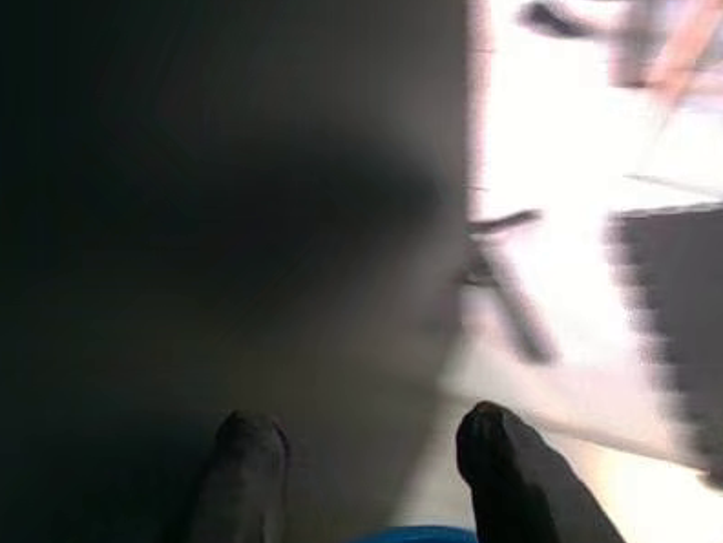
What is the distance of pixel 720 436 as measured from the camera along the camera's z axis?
2.947 ft

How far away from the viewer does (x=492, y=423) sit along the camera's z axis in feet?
0.319

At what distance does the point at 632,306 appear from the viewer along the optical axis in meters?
1.069

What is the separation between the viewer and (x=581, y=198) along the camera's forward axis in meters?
1.293

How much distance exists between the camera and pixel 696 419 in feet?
3.009

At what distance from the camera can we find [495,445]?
0.092 m

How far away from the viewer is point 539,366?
0.929m

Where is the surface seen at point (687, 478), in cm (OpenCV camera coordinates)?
(36.7, 23.3, 84.2)

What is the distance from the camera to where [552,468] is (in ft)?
0.283

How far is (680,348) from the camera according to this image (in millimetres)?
991
